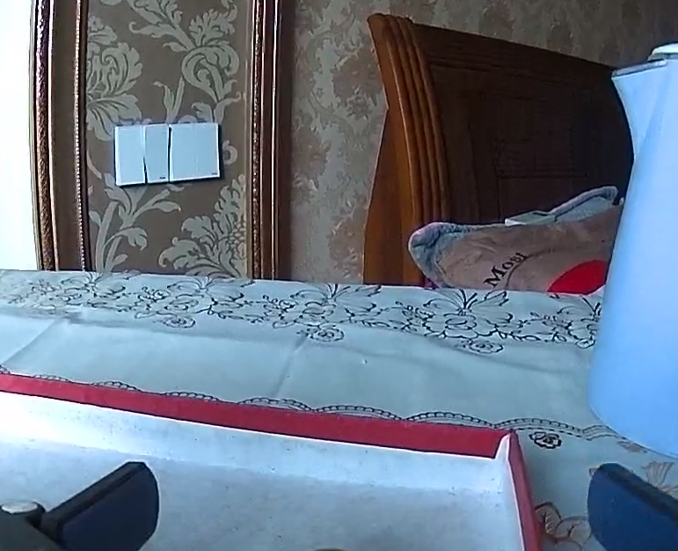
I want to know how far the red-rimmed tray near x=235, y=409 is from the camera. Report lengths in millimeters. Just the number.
311
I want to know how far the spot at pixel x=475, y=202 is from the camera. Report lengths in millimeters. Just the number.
1304
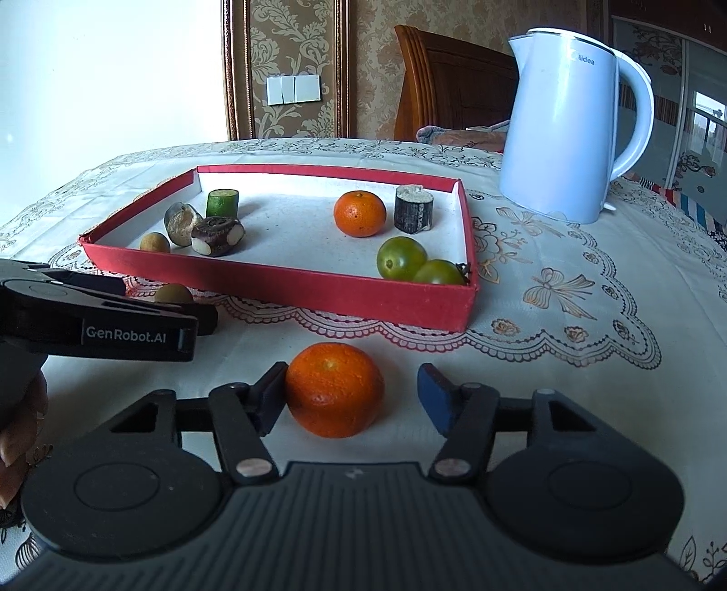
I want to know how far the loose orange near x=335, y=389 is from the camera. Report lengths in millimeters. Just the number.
116
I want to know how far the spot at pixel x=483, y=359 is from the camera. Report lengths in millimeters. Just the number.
177
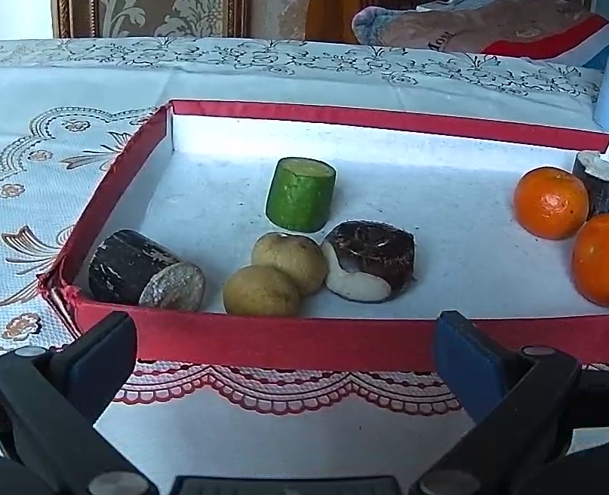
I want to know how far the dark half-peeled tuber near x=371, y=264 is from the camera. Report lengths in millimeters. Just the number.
234
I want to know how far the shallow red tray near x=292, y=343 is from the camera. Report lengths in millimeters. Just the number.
195
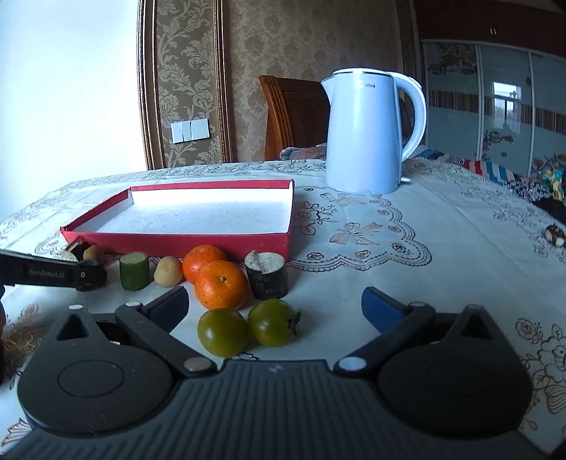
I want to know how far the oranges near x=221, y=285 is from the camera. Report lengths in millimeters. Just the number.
194
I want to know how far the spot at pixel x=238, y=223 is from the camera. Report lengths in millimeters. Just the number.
359
